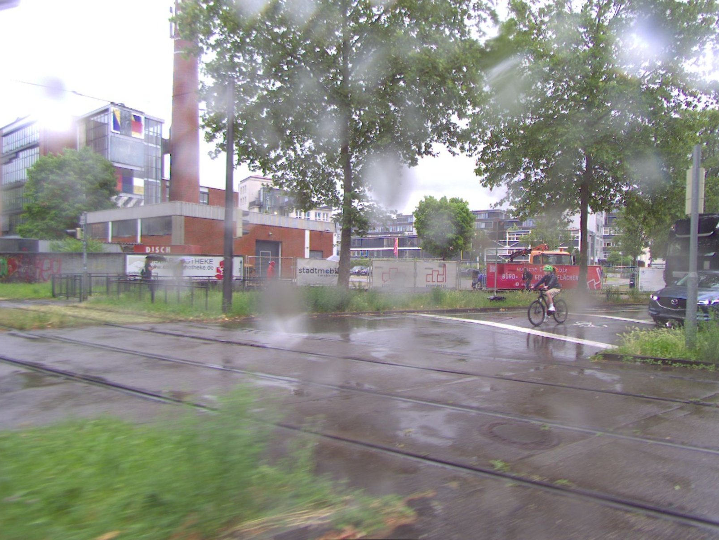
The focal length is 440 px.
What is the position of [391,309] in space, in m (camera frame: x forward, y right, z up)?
(15.28, 1.11, -1.33)

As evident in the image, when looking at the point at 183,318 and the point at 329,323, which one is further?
the point at 329,323

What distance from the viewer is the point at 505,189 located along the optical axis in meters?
21.8

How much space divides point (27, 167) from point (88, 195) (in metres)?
6.29

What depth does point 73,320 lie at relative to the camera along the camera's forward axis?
10960mm

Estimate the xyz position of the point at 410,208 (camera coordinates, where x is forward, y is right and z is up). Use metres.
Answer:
(49.09, 5.78, 6.62)

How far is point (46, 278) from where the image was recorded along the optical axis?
2244 cm

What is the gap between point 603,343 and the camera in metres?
7.94

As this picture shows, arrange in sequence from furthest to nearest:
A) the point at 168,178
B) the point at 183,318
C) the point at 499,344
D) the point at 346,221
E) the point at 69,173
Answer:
the point at 168,178
the point at 69,173
the point at 346,221
the point at 183,318
the point at 499,344

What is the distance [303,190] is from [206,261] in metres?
6.30

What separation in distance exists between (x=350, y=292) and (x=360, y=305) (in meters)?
0.55

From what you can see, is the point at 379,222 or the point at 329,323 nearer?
the point at 329,323

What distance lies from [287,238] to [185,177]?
1084 inches

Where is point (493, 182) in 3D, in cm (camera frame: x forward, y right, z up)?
(2309, 709, 440)

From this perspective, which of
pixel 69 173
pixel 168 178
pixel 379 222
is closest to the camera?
pixel 379 222

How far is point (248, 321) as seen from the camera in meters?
13.2

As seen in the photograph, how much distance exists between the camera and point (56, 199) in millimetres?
43481

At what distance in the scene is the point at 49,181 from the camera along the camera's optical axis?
47237 millimetres

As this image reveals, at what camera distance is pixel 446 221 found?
47647 millimetres

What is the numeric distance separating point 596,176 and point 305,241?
21.7 metres

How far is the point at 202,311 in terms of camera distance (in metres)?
12.9

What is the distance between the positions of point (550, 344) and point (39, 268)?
25.9 meters

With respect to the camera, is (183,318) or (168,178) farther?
(168,178)
